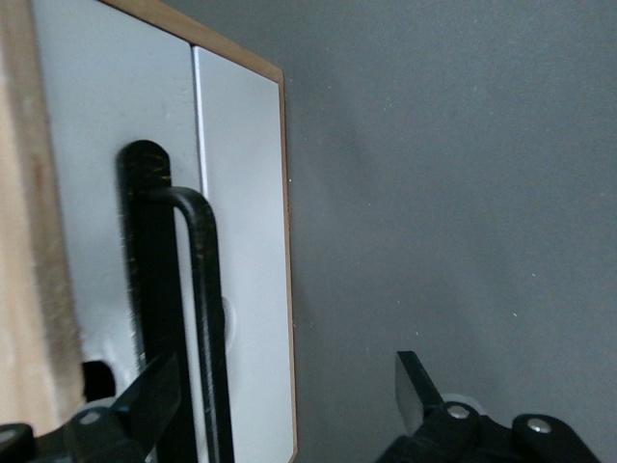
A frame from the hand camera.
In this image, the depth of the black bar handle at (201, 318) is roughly 0.165 m.
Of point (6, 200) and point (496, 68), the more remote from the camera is point (496, 68).
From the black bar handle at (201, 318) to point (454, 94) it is 0.226 m.
